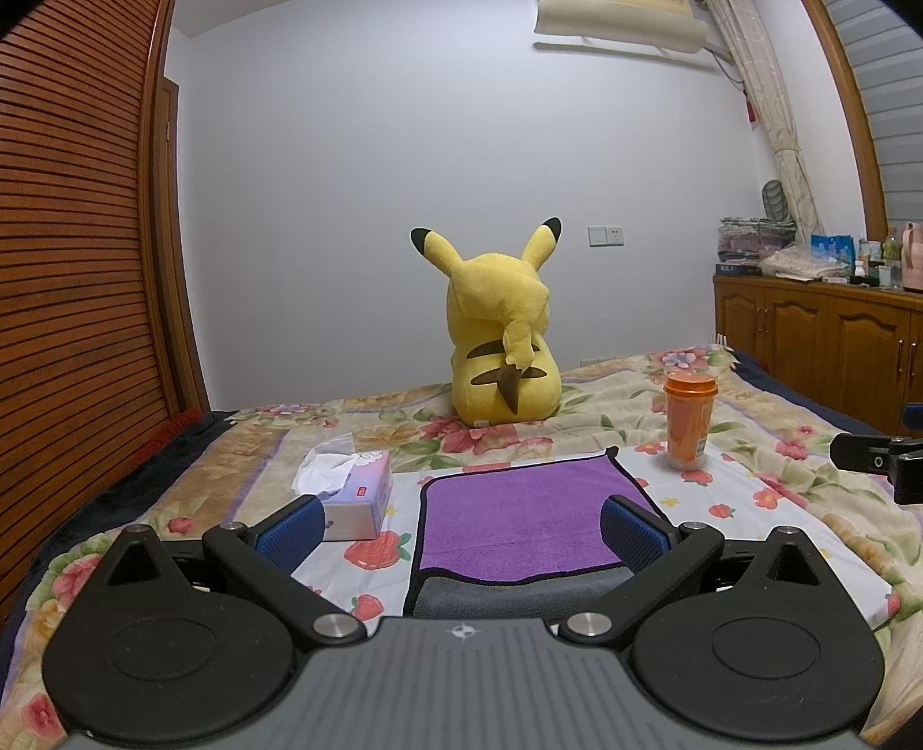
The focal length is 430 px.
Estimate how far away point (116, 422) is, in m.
0.637
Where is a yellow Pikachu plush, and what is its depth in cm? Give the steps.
Pixel: (505, 371)
Endpoints: (487, 253), (500, 423)
Size in pixels = √((500 - 487)² + (423 - 253)²) = 170 px
Real size ≈ 35.2 cm
Depth = focal length · real size / size in pixels = 430 · 35.2 / 170 = 89.0 cm
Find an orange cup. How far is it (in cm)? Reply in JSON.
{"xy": [690, 392], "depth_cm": 53.4}
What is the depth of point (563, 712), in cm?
4.2
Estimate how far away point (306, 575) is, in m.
0.426
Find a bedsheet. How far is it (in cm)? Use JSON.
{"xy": [613, 402], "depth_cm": 93.1}
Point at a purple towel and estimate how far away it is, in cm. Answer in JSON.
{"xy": [524, 522], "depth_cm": 49.7}
